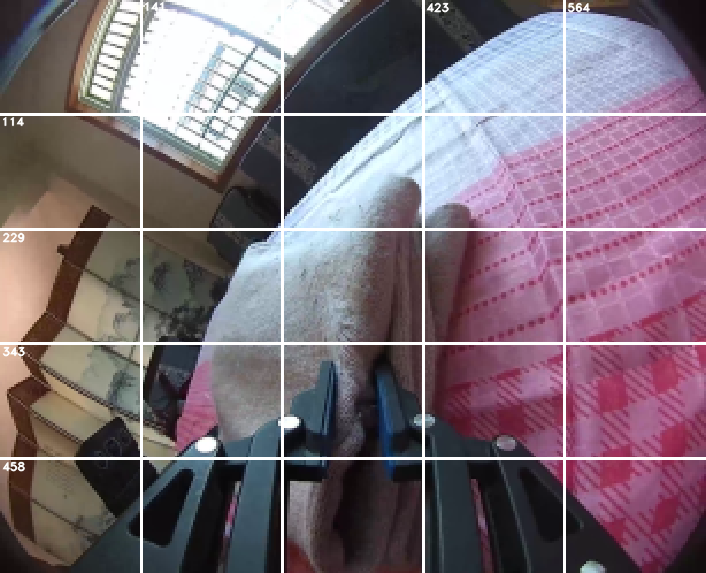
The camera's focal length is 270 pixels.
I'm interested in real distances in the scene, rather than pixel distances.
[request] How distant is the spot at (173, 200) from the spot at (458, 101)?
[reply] 2.15 m
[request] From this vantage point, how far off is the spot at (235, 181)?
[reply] 1.56 m
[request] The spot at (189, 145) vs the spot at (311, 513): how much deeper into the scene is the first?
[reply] 1.39 m
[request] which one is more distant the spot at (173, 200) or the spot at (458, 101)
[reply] the spot at (173, 200)
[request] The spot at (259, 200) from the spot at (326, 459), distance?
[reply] 1.71 m
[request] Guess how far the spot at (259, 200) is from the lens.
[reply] 1.54 m
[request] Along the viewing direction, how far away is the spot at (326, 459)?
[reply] 0.07 m
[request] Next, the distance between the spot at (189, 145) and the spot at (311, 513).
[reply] 2.18 m
